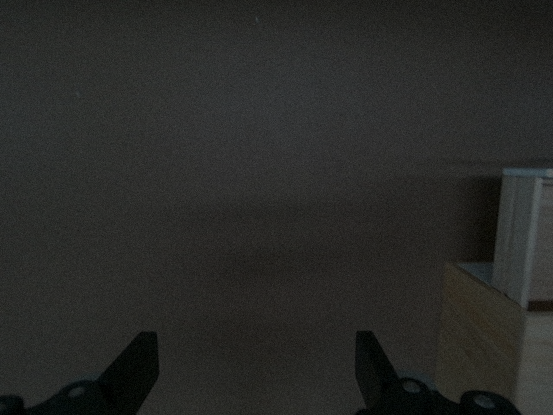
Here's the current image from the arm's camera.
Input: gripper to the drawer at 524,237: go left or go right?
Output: right
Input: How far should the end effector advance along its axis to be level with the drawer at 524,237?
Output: roughly 288 millimetres
